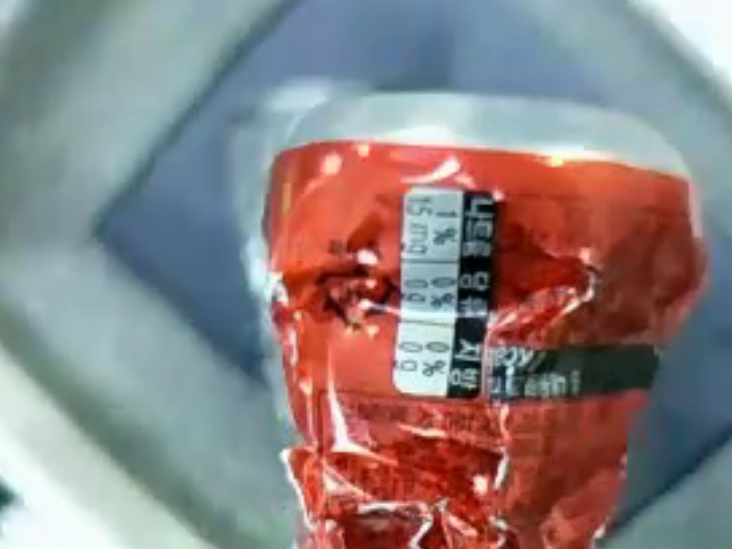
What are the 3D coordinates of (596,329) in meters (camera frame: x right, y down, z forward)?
(0.026, 0.006, 0.108)

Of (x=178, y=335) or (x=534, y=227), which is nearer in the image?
(x=534, y=227)

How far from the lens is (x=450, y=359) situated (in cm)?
10.6

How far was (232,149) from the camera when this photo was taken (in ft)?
1.014

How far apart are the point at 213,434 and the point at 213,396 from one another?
1.3 centimetres

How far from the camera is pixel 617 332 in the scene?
0.109 metres

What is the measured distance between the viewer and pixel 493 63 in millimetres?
285

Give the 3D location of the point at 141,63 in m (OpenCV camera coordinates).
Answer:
(-0.067, -0.065, 0.289)

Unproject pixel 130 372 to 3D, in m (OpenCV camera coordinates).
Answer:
(-0.079, 0.031, 0.320)

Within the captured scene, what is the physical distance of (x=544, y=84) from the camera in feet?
0.929

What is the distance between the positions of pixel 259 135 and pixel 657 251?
211mm

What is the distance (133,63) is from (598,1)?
13.8cm

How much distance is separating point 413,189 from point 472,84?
192mm

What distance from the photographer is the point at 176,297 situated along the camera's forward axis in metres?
0.321

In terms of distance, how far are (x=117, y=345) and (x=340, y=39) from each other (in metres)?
0.124

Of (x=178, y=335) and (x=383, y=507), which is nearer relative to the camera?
(x=383, y=507)

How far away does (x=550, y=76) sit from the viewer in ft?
0.926

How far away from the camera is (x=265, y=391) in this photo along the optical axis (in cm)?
31.9

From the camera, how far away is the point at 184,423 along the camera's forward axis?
12.64 inches
